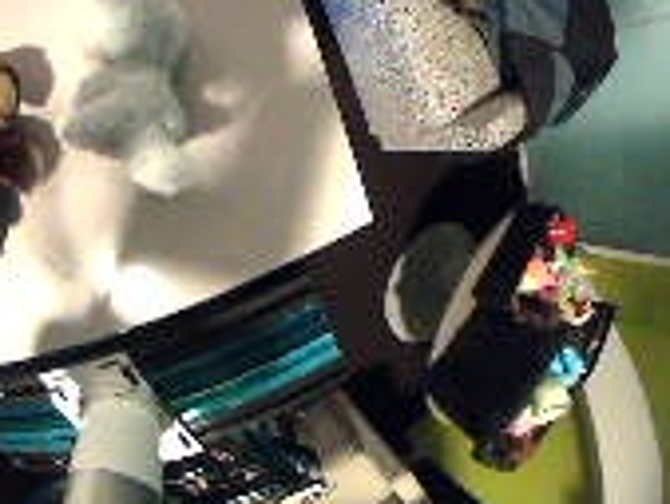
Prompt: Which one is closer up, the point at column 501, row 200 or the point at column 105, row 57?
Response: Going with the point at column 105, row 57.

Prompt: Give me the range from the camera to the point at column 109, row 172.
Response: 21.3 cm from the camera.

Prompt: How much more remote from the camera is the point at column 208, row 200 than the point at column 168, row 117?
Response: I'd say 9.3 cm.

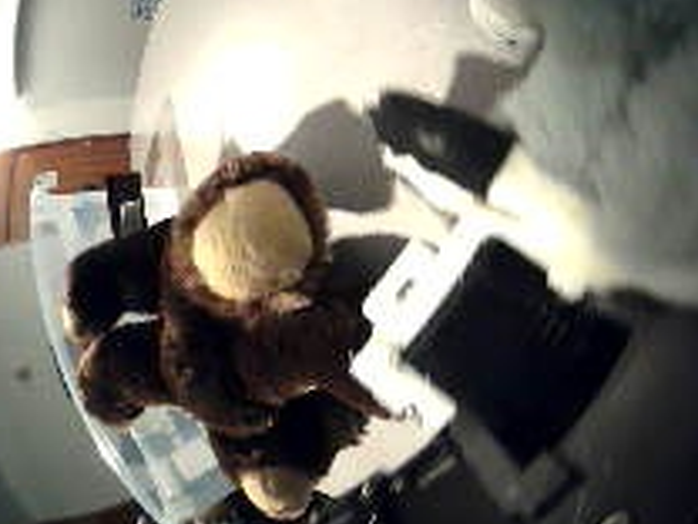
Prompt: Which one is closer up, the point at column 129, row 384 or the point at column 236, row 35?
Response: Going with the point at column 129, row 384.

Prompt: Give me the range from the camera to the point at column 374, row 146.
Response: 9.8 cm from the camera.

